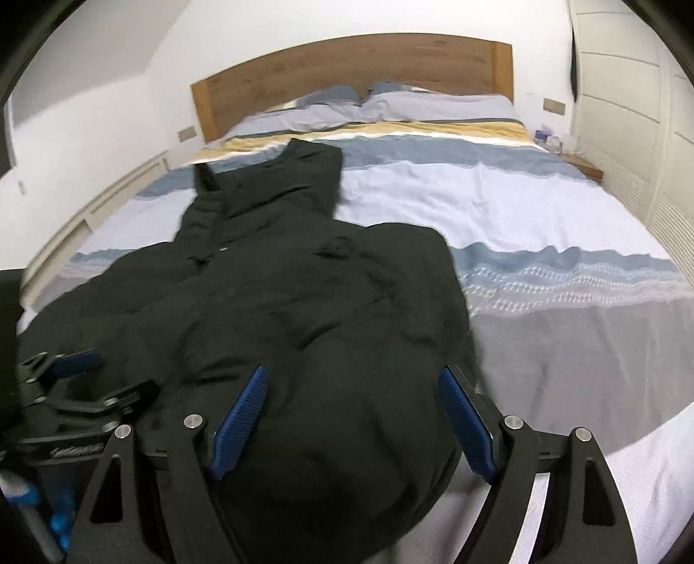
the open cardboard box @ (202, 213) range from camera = not in view
pixel of the dark puffer jacket = (304, 295)
the wooden headboard @ (347, 65) → pixel (468, 232) length = 49.7 in
pixel (203, 131) → pixel (408, 449) length = 72.8 in
the bed @ (499, 208) distance to camera = 13.4 in
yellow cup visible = N
